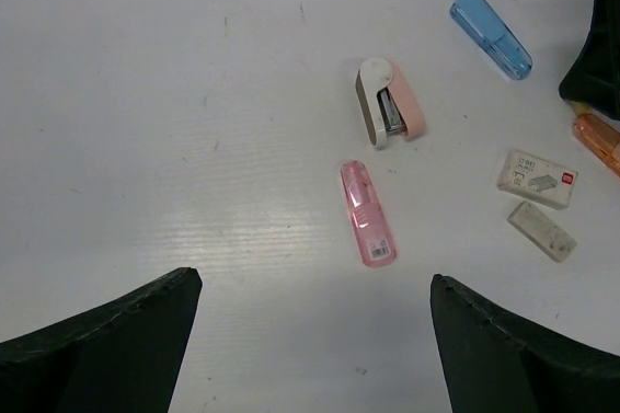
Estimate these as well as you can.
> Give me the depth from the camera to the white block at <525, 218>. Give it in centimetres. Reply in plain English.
The range from the camera to the white block at <525, 218> is 34.1 cm.
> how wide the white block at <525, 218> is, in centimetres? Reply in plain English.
The real-world width of the white block at <525, 218> is close to 2.2 cm.
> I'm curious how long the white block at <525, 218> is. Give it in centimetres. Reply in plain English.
The maximum extent of the white block at <525, 218> is roughly 5.5 cm.
